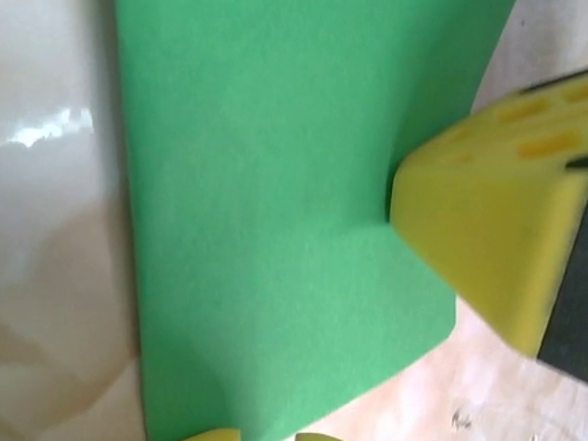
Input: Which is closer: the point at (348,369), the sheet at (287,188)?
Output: the sheet at (287,188)
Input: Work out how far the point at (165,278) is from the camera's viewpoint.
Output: 0.077 m
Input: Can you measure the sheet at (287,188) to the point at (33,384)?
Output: 0.050 m
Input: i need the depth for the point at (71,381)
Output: 0.069 m
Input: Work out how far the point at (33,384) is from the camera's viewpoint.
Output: 0.065 m
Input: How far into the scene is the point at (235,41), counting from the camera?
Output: 0.080 m
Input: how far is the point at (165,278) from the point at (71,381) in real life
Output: 0.019 m
